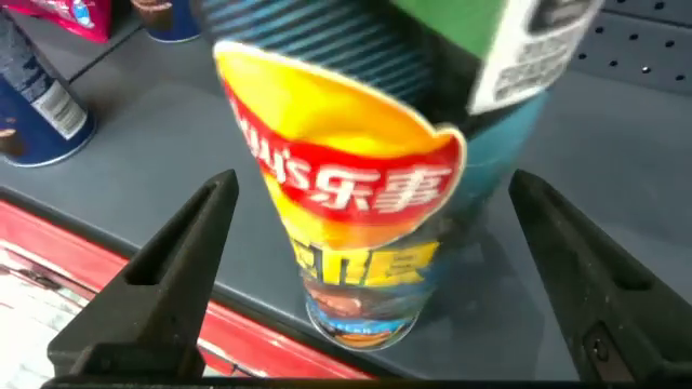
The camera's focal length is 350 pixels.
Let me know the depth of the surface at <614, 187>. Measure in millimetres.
Around 250 millimetres

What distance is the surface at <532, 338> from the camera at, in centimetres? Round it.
Around 19 centimetres

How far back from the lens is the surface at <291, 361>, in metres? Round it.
Around 0.18 metres

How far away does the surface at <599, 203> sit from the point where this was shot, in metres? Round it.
Around 0.24 metres

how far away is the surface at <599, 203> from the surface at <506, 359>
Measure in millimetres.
Around 133 millimetres

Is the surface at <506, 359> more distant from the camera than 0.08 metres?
Yes

